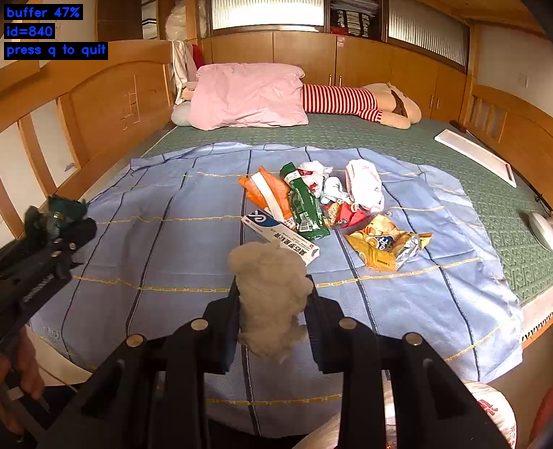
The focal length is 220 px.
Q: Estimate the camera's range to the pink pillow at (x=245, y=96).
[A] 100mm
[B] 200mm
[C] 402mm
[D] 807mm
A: [D]
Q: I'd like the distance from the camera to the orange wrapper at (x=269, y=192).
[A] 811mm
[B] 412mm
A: [B]
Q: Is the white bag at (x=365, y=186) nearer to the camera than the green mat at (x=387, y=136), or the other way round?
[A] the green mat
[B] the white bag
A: [B]
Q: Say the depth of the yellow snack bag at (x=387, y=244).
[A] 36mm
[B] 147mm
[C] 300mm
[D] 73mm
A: [C]
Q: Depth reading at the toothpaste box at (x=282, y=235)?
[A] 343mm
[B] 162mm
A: [A]
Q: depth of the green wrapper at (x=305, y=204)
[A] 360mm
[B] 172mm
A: [A]
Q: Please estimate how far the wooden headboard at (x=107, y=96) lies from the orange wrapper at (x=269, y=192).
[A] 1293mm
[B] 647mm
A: [B]
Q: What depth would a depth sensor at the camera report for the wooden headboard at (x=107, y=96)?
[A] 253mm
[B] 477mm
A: [B]
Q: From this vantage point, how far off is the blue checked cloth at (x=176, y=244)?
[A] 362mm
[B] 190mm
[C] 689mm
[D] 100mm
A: [A]
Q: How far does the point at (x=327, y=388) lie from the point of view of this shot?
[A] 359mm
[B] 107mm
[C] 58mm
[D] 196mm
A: [D]
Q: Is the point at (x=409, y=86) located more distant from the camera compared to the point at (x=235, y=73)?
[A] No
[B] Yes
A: [B]
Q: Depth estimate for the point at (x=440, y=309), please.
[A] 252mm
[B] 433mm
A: [A]
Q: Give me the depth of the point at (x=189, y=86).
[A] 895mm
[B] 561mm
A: [A]
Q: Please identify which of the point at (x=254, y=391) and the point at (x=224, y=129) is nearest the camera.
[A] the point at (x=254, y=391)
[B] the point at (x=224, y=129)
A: [A]
